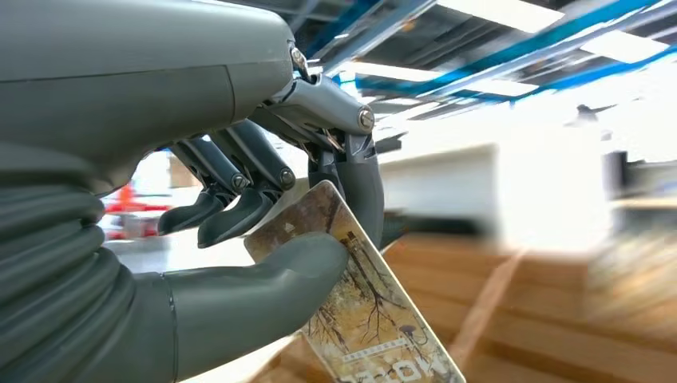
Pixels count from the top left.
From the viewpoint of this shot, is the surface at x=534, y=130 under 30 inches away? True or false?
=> True
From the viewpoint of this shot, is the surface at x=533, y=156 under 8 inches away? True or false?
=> False
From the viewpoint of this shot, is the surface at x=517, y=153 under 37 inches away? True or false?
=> True
